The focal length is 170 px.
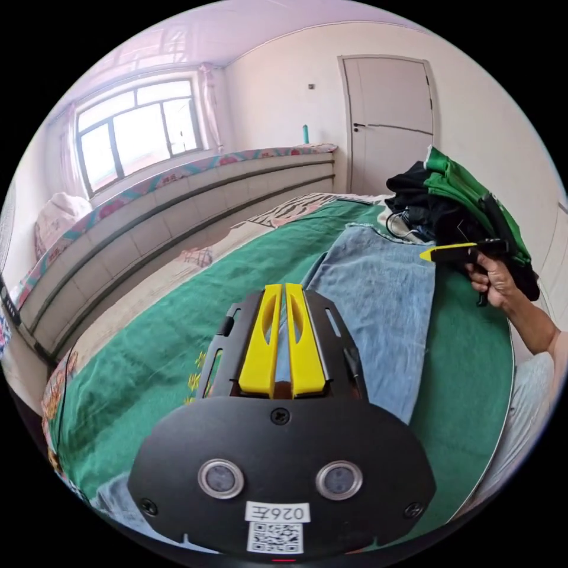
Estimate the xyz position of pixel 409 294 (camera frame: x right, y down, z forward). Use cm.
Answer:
(25.5, 1.1, 28.8)

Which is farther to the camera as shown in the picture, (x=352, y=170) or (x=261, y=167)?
(x=352, y=170)

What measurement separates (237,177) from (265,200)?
363 mm

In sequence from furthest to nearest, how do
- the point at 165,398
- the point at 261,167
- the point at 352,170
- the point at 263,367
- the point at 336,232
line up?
the point at 352,170, the point at 261,167, the point at 336,232, the point at 165,398, the point at 263,367

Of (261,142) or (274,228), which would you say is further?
(261,142)

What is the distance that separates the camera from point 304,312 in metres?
0.097

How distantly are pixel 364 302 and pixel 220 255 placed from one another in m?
0.443

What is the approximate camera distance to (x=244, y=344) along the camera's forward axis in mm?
77

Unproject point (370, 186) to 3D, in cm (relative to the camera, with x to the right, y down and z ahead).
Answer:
(109.8, -134.4, 175.3)

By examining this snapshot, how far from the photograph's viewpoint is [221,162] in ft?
2.940

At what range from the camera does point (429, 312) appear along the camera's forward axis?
24.8 centimetres

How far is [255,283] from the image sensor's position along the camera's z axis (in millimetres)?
382

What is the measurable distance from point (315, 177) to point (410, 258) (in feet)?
6.095

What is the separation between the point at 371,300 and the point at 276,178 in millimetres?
1480

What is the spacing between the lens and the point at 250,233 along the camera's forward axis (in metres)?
0.595

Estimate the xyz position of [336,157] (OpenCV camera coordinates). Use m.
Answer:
(0.693, -1.775, 1.763)

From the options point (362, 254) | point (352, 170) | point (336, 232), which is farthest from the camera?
point (352, 170)

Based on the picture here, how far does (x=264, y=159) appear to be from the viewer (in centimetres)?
113.7

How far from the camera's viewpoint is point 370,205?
0.689 m

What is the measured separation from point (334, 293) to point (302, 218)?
39.8 centimetres

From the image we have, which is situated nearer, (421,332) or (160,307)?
(421,332)

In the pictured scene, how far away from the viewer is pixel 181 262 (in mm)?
517

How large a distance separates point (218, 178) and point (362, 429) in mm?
1315
